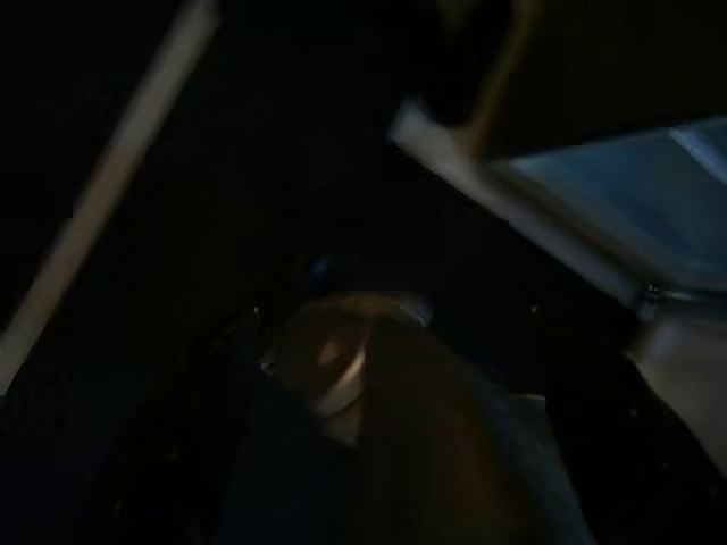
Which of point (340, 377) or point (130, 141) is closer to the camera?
point (340, 377)

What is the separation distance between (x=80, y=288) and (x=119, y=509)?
559 mm

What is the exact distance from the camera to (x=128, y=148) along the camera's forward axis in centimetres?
53.4

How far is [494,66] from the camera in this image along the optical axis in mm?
609

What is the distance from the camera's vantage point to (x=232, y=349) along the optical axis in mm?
91

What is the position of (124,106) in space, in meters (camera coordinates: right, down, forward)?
(-0.280, -0.191, 0.528)

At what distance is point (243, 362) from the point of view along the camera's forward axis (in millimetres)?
96

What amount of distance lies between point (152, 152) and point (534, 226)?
0.527m

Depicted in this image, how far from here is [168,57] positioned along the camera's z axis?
0.538m

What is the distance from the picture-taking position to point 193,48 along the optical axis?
54.5 centimetres

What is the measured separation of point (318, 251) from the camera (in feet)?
1.979

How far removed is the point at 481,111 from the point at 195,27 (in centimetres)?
37.5

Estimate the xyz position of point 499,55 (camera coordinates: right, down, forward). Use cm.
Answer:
(17.2, -28.5, 60.4)

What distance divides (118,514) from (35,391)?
1.946 ft

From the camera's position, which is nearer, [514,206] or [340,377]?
[340,377]

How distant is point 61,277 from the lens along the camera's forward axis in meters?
0.528

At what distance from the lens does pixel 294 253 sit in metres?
0.597

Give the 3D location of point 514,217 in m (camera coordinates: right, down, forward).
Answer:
(0.213, -0.079, 0.675)

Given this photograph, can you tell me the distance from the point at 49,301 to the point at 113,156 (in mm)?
182
